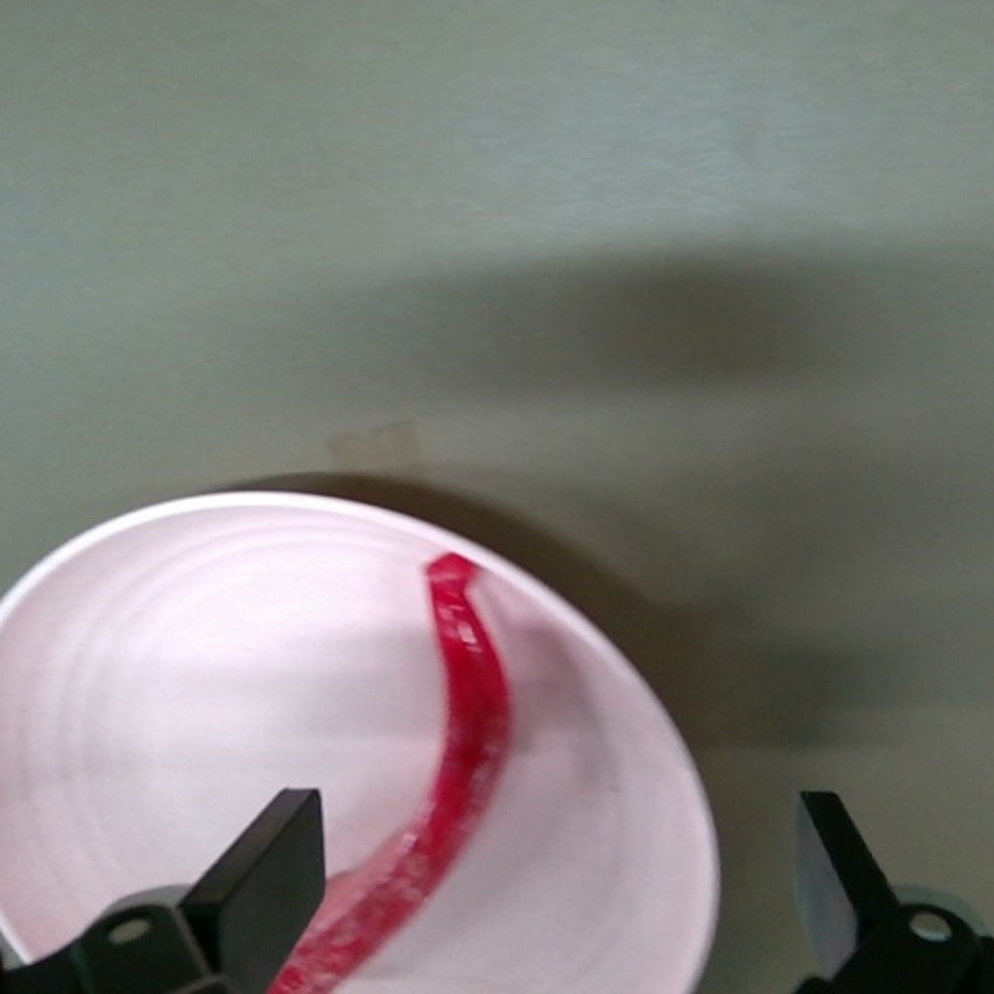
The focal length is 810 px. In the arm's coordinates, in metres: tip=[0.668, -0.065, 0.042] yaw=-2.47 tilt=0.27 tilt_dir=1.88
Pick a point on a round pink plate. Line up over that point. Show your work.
Round pink plate: pixel (131, 684)
Spot straight below the gripper: (585, 707)
Offset right in the picture ≈ -0.122 m
Offset up in the picture ≈ 0.000 m
Picture right, in the arm's axes = (cos(yaw), sin(yaw)) = (cos(-2.47), sin(-2.47)) = (-0.783, -0.622)
Picture up, in the arm's axes = (-sin(yaw), cos(yaw)) = (0.622, -0.783)
Move = offset right × picture right + offset up × picture up = -0.122 × (-0.783, -0.622) + 0.000 × (0.622, -0.783) = (0.096, 0.076) m
New position = tip + move = (0.668, -0.065) + (0.096, 0.076) = (0.764, 0.011) m
Distance to move = √(0.096² + 0.076²) = 0.122 m
Already lined up (within 0.02 m)? 0.122 ≥ 0.02, so no
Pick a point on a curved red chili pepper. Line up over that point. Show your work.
Curved red chili pepper: pixel (464, 767)
Spot straight below the gripper: (585, 707)
Offset right in the picture ≈ -0.033 m
Offset up in the picture ≈ -0.020 m
Picture right, in the arm's axes = (cos(yaw), sin(yaw)) = (cos(-2.47), sin(-2.47)) = (-0.783, -0.622)
Picture up, in the arm's axes = (-sin(yaw), cos(yaw)) = (0.622, -0.783)
Move = offset right × picture right + offset up × picture up = -0.033 × (-0.783, -0.622) + (-0.020) × (0.622, -0.783) = (0.013, 0.036) m
New position = tip + move = (0.668, -0.065) + (0.013, 0.036) = (0.681, -0.029) m
Distance to move = √(0.013² + 0.036²) = 0.038 m
Already lined up (within 0.02 m)? 0.038 ≥ 0.02, so no
